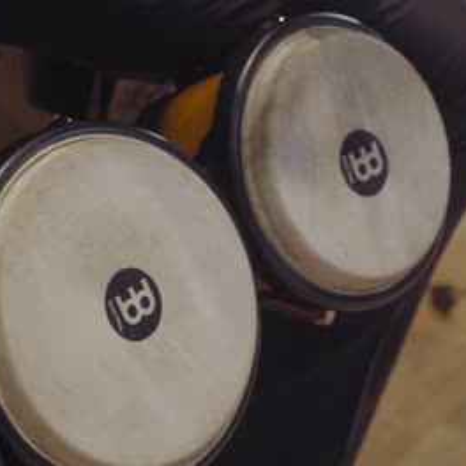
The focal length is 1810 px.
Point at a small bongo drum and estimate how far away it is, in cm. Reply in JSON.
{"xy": [322, 159], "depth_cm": 120.1}
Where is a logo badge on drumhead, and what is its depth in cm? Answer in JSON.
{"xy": [133, 304], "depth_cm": 108.1}
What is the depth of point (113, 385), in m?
1.07
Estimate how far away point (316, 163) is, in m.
1.20
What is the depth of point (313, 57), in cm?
120.3
